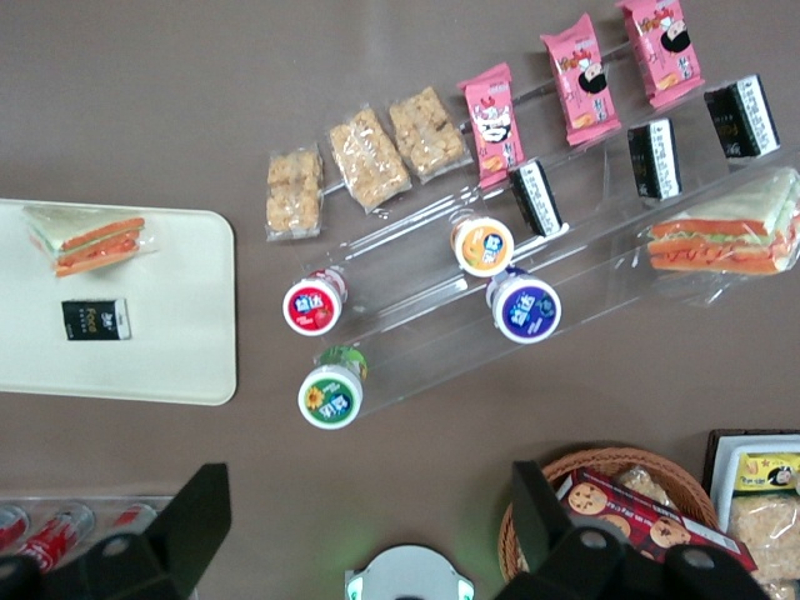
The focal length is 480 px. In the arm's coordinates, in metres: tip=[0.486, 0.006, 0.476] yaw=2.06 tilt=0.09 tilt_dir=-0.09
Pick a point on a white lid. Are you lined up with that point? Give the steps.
White lid: pixel (331, 406)
Going straight down, the gripper lands at: (416, 267)
Gap right in the picture ≈ -0.069 m
Gap up in the picture ≈ -0.091 m
Picture right, in the arm's axes = (cos(yaw), sin(yaw)) = (cos(2.06), sin(2.06)) = (-0.470, 0.883)
Picture up, in the arm's axes = (-sin(yaw), cos(yaw)) = (-0.883, -0.470)
Move = gap right · picture right + gap up · picture up = -0.069 · (-0.470, 0.883) + (-0.091) · (-0.883, -0.470) = (0.113, -0.018) m
Goal = tip + move = (0.486, 0.006) + (0.113, -0.018) = (0.599, -0.012) m
Distance to move = √(0.113² + (-0.018)²) = 0.114 m
Lined up (within 0.02 m)? 0.114 ≥ 0.02, so no
